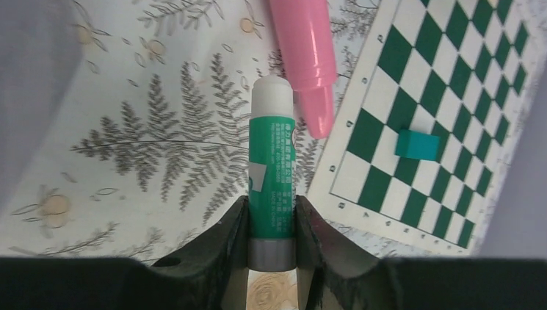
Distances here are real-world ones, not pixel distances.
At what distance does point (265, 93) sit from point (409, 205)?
9.88 inches

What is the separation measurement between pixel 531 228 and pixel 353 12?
0.414 m

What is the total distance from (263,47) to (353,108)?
0.304 feet

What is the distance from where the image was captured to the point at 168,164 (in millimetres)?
177

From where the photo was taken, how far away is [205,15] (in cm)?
17.6

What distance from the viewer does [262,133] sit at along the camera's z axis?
129 millimetres

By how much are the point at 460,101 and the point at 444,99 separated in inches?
1.36

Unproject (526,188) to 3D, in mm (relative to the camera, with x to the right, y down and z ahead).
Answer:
(367, 48, 454)

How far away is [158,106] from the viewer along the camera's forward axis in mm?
169

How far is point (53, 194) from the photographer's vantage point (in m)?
0.148

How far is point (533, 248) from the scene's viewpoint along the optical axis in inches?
16.77

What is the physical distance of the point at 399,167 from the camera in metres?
0.303

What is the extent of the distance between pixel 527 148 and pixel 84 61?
568 mm

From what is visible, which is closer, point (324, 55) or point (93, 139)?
point (93, 139)

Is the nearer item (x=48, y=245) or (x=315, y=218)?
(x=315, y=218)

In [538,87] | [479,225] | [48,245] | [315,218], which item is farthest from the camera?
[538,87]

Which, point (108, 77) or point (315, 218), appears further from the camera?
point (108, 77)

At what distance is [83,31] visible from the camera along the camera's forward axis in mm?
145

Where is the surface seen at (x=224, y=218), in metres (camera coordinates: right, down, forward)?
(-0.018, 0.023, 0.113)

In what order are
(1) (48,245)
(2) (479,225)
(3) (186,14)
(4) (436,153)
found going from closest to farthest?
(1) (48,245) < (3) (186,14) < (4) (436,153) < (2) (479,225)

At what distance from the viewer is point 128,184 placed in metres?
0.167

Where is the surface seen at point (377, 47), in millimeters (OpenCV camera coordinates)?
(84, -87, 259)
